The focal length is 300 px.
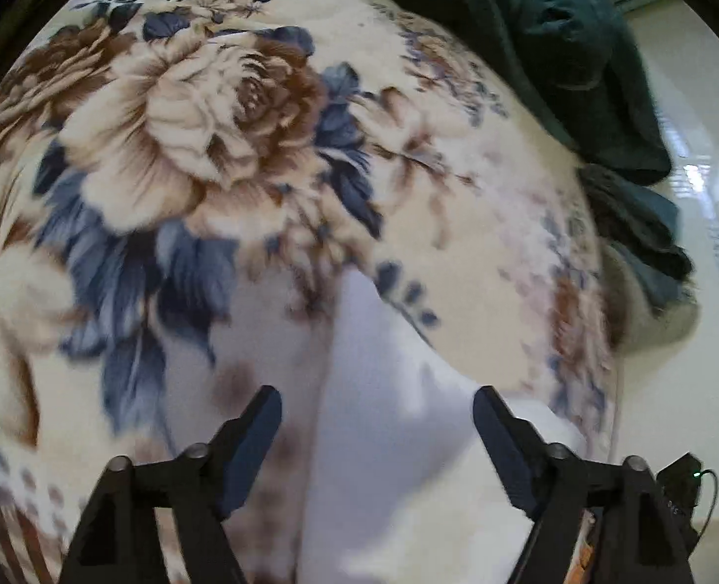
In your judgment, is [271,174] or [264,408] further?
[271,174]

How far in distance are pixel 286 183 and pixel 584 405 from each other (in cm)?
44.7

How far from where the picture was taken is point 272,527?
11.6 centimetres

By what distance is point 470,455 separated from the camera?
0.521ft

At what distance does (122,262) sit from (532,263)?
341 millimetres

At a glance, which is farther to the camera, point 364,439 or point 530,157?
point 530,157

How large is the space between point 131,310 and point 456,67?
0.41 metres

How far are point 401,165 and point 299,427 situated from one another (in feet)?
0.61

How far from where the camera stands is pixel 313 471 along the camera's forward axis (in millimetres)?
132

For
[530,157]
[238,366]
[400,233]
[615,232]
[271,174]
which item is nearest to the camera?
[238,366]

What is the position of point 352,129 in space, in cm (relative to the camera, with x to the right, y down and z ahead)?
(-0.6, -11.6, 19.2)

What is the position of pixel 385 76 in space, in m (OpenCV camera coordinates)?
(0.021, -0.199, 0.224)

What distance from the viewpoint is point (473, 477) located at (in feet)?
0.52

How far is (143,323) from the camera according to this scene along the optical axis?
0.360 feet

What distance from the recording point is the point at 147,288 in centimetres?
11.3

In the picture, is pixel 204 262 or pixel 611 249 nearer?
pixel 204 262

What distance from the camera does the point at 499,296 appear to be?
0.780 feet

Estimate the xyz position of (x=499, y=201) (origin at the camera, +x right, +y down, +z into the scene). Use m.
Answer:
(0.139, -0.092, 0.269)

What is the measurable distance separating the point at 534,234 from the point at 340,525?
33.2 cm

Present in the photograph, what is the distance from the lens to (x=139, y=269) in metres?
0.11

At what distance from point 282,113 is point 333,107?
41mm

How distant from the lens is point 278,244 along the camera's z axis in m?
0.15

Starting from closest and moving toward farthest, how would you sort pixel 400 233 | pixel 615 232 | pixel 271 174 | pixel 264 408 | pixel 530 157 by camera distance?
1. pixel 264 408
2. pixel 271 174
3. pixel 400 233
4. pixel 530 157
5. pixel 615 232
